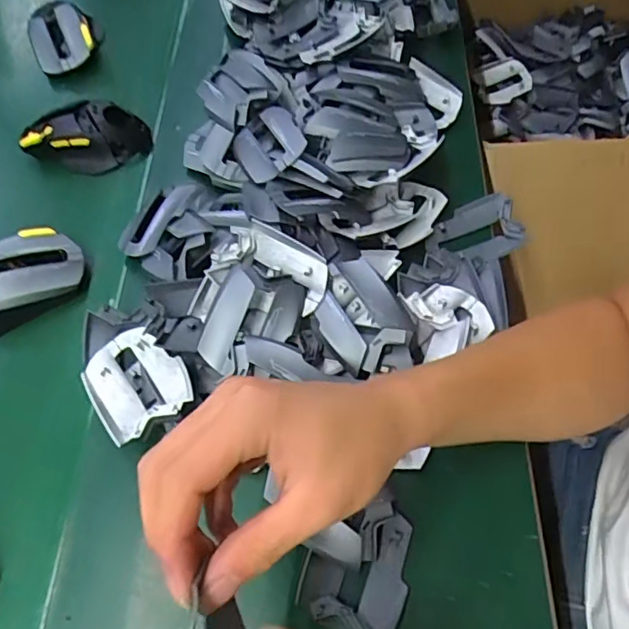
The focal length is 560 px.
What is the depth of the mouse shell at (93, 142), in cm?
52.6
